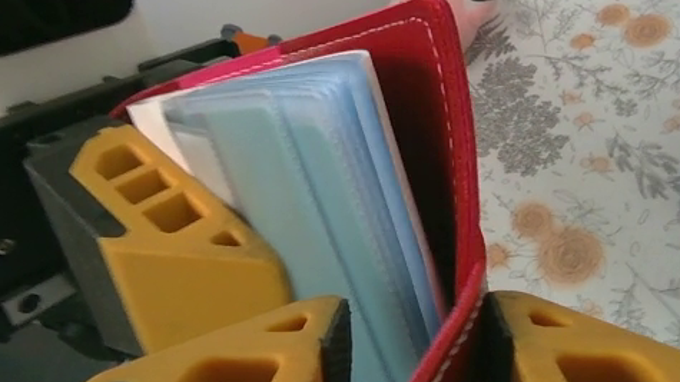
offset from gripper axis to the small red folding card holder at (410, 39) = left: 0.1 centimeters; up: 4.0 centimeters
the small red folding card holder depth (from camera) = 10.0 centimeters
